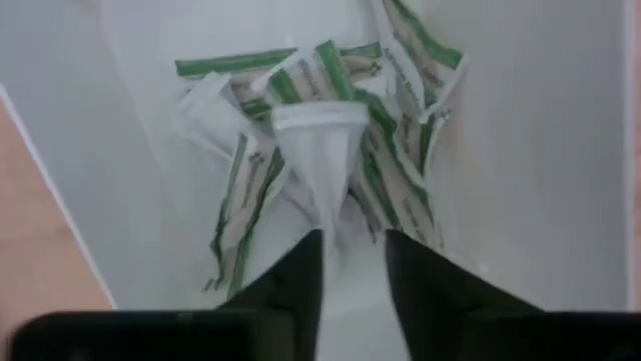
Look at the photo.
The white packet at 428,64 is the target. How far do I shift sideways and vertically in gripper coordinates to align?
2.9cm to the right, 5.6cm up.
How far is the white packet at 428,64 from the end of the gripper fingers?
7.1cm.
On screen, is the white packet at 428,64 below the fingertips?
No.
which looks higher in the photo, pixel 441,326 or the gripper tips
The gripper tips.
